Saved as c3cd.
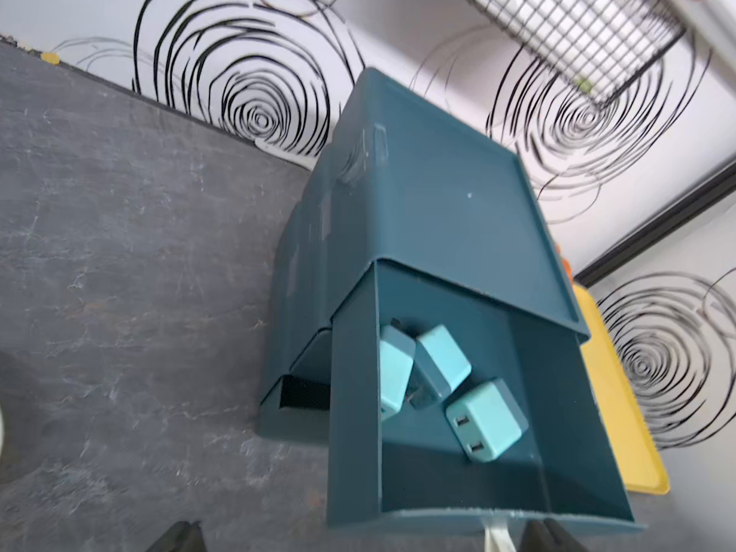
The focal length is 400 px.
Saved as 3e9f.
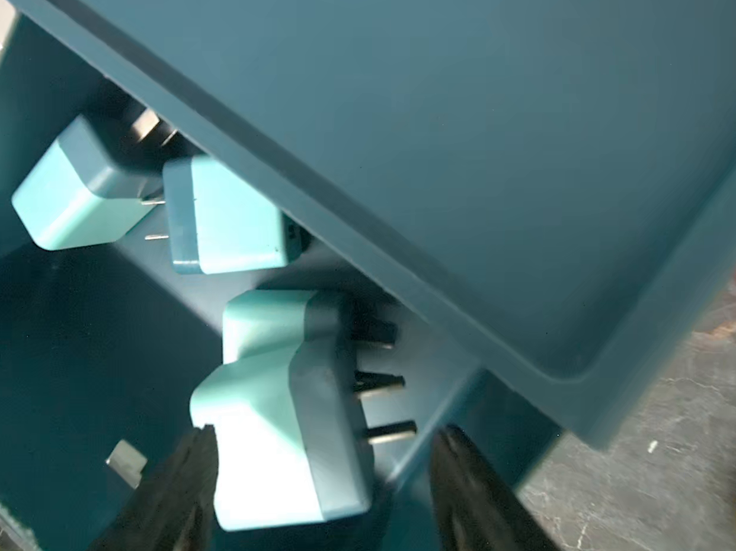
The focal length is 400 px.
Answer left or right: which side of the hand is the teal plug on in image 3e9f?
left
